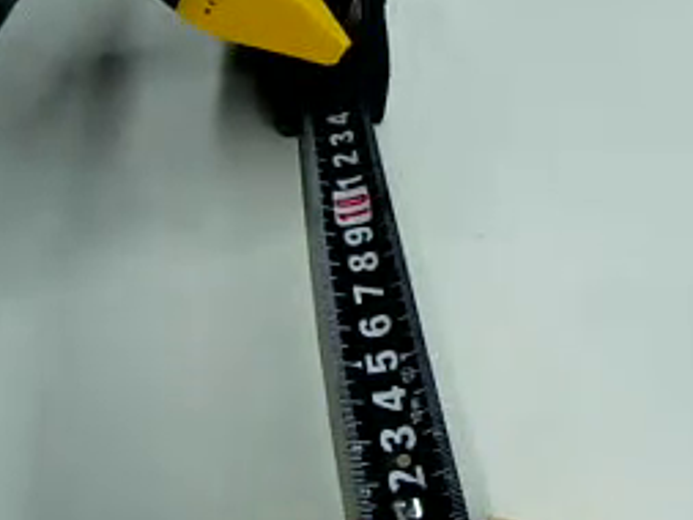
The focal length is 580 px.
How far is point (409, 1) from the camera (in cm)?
24.4
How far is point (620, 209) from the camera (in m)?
0.17
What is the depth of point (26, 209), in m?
0.19
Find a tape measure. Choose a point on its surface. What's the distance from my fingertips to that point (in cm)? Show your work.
Where the fingertips would meet: pixel (423, 519), depth: about 12.5 cm
Tape measure: pixel (404, 491), depth: about 11.5 cm
Forward = object depth - fingertip depth = 11.5 - 12.5 = -1.0 cm
Right of the fingertips: about -0.4 cm
Down from the fingertips: about -1.2 cm
Straight-line distance = sqrt(forward^2 + right^2 + down^2) = sqrt((-1.0)^2 + (-0.4)^2 + (-1.2)^2) = 1.6 cm
